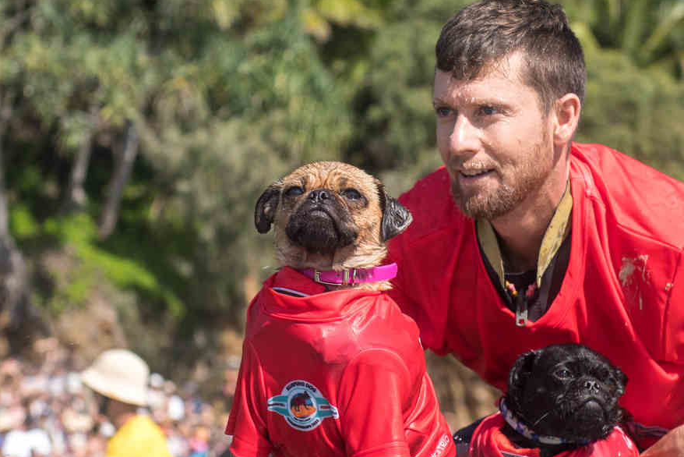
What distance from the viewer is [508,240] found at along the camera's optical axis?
4.42 metres

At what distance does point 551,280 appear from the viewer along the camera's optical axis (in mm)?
4376

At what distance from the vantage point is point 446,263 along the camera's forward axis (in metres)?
4.53

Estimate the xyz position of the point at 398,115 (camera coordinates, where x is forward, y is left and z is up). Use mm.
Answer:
(24717, -952, 1908)

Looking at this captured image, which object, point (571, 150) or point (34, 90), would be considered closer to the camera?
point (571, 150)

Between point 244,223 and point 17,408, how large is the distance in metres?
10.4

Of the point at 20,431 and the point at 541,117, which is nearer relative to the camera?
the point at 541,117

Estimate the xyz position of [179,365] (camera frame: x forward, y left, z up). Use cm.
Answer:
(2525, 281, -235)

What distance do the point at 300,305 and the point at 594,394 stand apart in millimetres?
858

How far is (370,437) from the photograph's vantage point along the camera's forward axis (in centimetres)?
406

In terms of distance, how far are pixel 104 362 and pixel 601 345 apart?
4.94m

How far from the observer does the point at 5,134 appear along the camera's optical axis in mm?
26015

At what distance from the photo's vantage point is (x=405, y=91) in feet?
80.9

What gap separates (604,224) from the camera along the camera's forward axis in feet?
14.0

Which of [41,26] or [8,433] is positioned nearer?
[8,433]

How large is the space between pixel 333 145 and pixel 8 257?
576cm

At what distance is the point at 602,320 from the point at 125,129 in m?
21.7

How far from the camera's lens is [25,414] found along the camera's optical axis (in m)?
14.7

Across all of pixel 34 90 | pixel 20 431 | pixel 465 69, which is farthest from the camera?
pixel 34 90

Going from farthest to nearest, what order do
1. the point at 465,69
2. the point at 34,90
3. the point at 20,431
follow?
the point at 34,90, the point at 20,431, the point at 465,69

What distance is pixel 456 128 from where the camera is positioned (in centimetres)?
414

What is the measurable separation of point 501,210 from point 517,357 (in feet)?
1.83

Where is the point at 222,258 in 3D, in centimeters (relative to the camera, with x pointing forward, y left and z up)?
(2455, 201, -50)
